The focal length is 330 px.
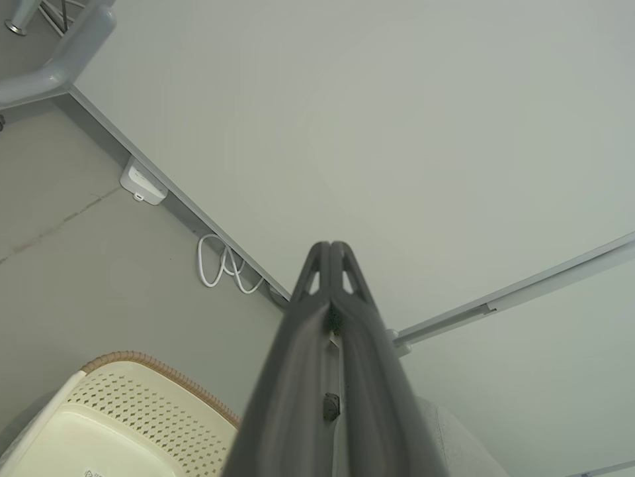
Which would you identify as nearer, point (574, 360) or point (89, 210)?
point (89, 210)

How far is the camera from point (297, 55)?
0.557 metres

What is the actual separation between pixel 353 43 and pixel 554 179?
0.488 metres

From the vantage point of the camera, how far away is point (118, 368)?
41.5cm

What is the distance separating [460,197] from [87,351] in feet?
2.390

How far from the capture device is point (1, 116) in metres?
0.533

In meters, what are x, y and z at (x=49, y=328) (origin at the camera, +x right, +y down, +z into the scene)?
(-0.393, 0.132, 0.488)

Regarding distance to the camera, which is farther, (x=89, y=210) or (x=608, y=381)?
(x=608, y=381)

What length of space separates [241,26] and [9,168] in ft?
1.490

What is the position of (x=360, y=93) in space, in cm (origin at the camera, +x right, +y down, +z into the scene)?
(7.9, -26.8, 58.0)

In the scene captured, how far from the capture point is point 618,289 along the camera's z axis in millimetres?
755

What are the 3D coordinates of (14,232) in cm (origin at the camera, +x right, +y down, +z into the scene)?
(-46.8, -0.9, 50.9)

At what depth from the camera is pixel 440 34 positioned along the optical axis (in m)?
0.513

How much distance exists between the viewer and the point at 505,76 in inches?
21.00

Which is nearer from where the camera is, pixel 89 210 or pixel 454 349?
pixel 89 210

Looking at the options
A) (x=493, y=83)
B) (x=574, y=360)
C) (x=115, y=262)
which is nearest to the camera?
(x=493, y=83)

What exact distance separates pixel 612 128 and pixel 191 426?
89.4 centimetres

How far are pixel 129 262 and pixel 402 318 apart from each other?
67.0cm

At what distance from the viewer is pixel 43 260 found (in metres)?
0.524

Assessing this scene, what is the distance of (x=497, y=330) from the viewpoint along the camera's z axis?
875 mm

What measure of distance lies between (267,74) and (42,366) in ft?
1.869

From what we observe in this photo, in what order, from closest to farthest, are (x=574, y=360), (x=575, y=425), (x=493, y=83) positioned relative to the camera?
(x=493, y=83), (x=574, y=360), (x=575, y=425)

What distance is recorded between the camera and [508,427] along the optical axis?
1145 mm
